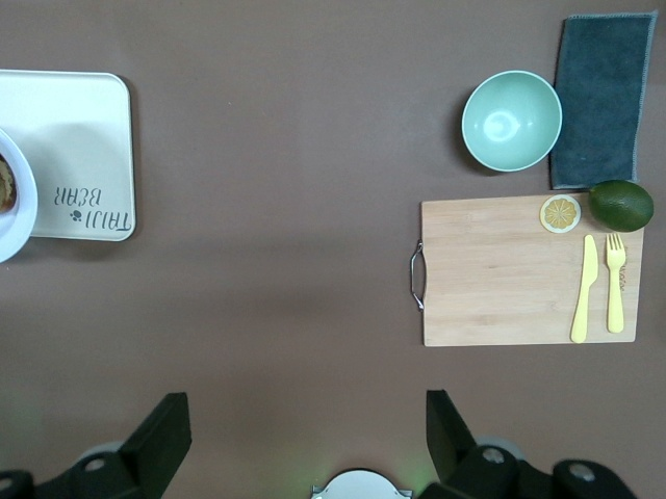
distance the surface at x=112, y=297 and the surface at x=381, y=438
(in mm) The distance is about 529 millimeters.
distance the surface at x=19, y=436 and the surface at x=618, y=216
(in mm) The distance is about 1092 millimeters.
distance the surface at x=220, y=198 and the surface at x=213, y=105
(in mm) The distance is about 144 millimeters.
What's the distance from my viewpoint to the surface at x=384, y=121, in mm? Maybe 610 millimeters.
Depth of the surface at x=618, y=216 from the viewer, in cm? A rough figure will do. I'd say 55 centimeters.
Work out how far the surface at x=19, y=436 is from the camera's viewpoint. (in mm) It's roughly 763 millimeters from the lens.
